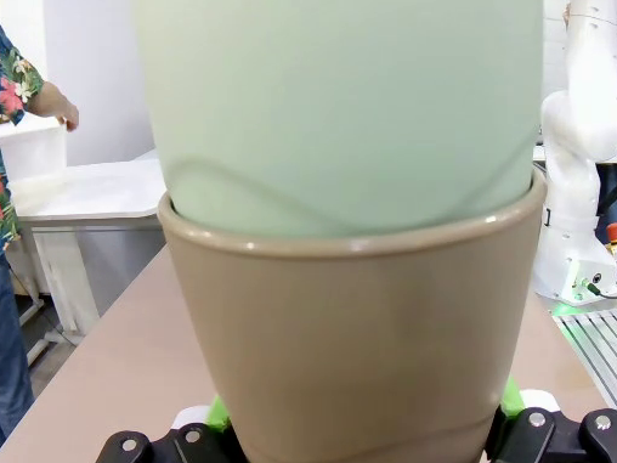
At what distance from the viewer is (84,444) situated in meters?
0.352

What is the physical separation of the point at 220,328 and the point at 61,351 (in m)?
2.351

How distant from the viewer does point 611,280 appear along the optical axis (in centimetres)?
75.5

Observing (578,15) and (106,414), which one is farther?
(578,15)

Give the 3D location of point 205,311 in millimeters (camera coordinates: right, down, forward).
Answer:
(-18, 14, 74)

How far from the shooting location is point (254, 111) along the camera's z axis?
0.056 m

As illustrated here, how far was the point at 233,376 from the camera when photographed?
7.8 centimetres

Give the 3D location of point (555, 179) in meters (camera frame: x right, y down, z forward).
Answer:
(0.466, -0.098, 0.738)

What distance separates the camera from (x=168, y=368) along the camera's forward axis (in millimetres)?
465

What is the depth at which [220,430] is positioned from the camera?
0.335 ft

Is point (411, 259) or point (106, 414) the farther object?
point (106, 414)

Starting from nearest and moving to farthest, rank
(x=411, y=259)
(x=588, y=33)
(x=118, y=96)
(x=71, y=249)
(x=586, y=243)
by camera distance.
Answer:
(x=411, y=259) → (x=588, y=33) → (x=586, y=243) → (x=71, y=249) → (x=118, y=96)

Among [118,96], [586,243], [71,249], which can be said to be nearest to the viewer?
[586,243]

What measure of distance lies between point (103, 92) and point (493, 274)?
7.670 feet

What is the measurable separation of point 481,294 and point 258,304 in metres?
0.035

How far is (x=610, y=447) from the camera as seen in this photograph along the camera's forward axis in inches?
2.69

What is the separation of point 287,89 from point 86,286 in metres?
2.229

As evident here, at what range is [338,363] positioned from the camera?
2.67 inches

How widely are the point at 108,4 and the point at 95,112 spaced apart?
608 millimetres

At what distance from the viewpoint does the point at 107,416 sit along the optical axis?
1.279ft

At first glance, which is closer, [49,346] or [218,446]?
[218,446]

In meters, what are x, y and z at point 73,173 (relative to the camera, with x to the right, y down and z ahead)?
(-0.849, -0.208, 1.427)

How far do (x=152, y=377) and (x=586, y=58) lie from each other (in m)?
0.819
